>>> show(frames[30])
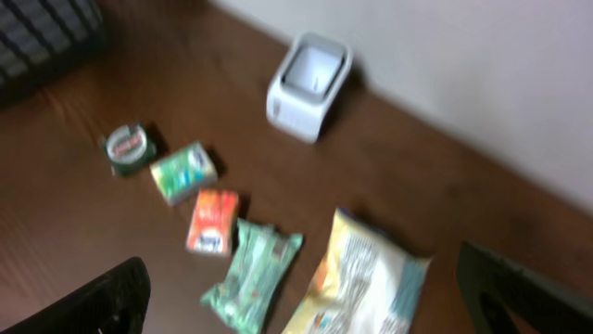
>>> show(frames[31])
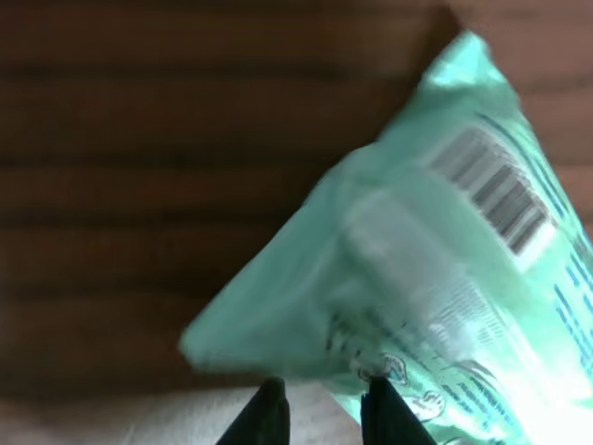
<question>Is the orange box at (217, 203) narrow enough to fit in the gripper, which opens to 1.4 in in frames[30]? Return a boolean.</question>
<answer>false</answer>
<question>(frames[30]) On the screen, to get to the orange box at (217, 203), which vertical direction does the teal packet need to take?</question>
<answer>up</answer>
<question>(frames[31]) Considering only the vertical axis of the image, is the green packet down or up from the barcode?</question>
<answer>down</answer>
